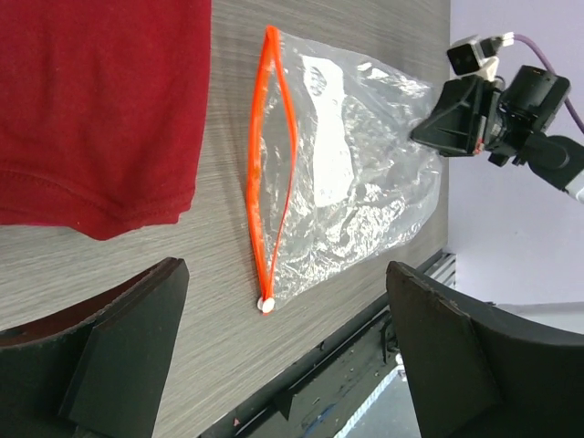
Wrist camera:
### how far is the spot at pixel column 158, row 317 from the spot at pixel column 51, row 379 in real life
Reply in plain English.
Straight line: 5.2 cm.

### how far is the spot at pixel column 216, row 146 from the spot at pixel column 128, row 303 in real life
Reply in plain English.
Straight line: 23.0 cm.

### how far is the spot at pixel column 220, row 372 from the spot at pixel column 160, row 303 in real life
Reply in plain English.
Straight line: 24.2 cm.

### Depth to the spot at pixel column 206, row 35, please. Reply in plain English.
It's about 23.5 cm away.

